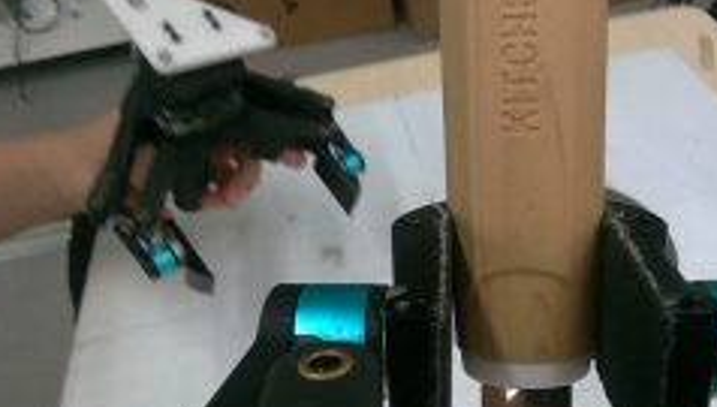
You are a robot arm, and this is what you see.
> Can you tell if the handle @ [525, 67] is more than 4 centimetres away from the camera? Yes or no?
yes
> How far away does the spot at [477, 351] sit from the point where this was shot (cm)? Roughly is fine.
10 centimetres
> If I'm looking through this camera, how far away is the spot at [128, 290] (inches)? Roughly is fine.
18 inches
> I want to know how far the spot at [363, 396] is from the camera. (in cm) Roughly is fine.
6 centimetres
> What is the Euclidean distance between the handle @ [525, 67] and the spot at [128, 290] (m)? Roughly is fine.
0.42 metres
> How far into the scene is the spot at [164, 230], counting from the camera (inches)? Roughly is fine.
14 inches
